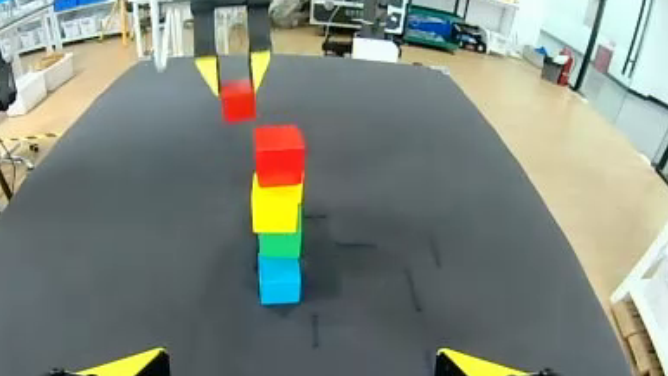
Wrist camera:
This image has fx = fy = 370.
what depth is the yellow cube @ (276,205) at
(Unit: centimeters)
24.0
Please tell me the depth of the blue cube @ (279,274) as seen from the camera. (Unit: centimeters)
26.5
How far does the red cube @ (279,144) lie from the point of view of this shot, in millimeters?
227
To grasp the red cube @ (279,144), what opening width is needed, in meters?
0.031
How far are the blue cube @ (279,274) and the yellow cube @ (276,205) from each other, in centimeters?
5.5
